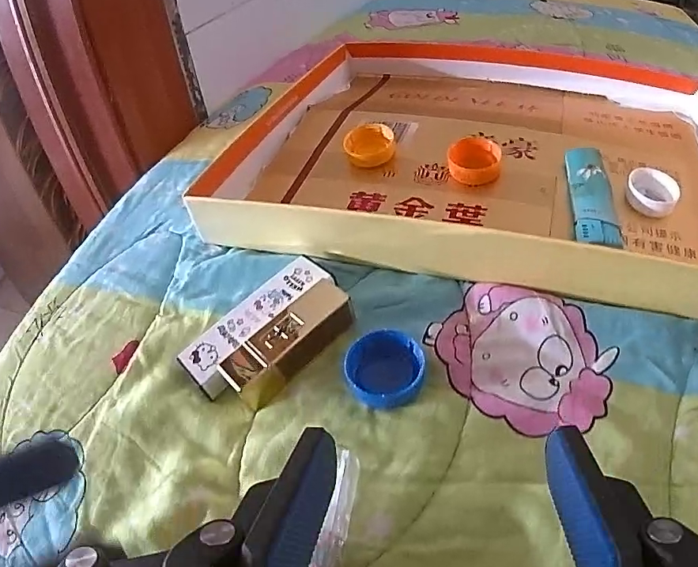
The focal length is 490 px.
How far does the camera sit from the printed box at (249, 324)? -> 21.0 cm
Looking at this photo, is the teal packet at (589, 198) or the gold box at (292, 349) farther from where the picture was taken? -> the teal packet
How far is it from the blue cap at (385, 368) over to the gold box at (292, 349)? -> 3.8 cm
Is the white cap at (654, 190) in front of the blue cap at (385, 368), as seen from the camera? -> no
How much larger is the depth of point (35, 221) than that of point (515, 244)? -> 32.4 cm
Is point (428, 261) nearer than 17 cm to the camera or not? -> no
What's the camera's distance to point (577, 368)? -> 17.5 cm
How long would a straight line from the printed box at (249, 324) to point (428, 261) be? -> 8.4 cm
